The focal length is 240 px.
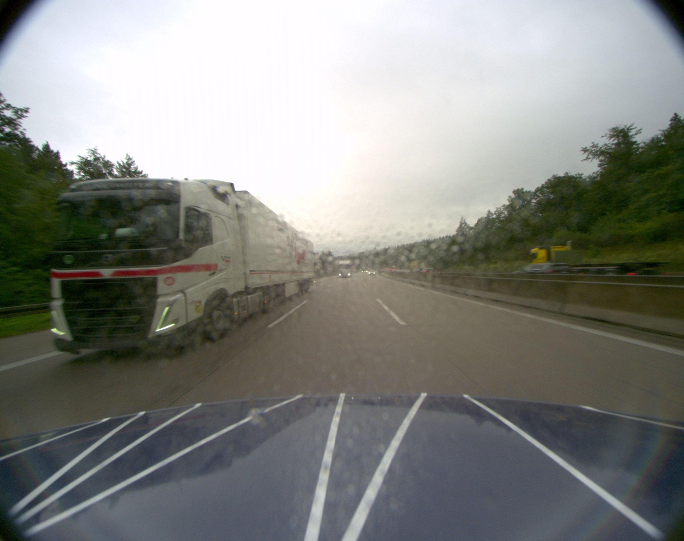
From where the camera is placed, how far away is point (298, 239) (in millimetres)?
14427

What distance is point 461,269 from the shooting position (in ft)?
218

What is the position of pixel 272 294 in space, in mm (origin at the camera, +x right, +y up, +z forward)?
(-2795, -839, 9460)

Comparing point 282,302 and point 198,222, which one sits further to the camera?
point 282,302

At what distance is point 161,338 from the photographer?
14.3ft

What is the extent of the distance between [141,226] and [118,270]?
7.71 ft

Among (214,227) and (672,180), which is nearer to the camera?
(214,227)

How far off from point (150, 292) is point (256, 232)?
155 inches

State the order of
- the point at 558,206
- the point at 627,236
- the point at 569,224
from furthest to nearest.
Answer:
the point at 558,206, the point at 569,224, the point at 627,236

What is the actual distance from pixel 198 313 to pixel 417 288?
60.0 feet

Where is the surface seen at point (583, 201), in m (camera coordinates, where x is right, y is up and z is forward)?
(60.29, 17.89, 60.33)

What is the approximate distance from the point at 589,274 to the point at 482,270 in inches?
1621

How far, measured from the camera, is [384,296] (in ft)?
49.7

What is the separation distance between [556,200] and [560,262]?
206 feet

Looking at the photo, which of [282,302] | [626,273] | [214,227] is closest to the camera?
[214,227]

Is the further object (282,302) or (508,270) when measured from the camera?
(508,270)

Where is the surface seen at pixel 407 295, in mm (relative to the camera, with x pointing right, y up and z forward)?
(4020, -1424, 15059)

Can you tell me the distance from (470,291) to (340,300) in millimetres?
7110

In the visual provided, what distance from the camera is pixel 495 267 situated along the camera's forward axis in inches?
1907

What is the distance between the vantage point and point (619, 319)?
590cm

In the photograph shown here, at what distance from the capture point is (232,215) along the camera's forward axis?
651 cm

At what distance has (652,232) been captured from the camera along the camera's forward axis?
26146 millimetres

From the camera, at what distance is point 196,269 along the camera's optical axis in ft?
16.0
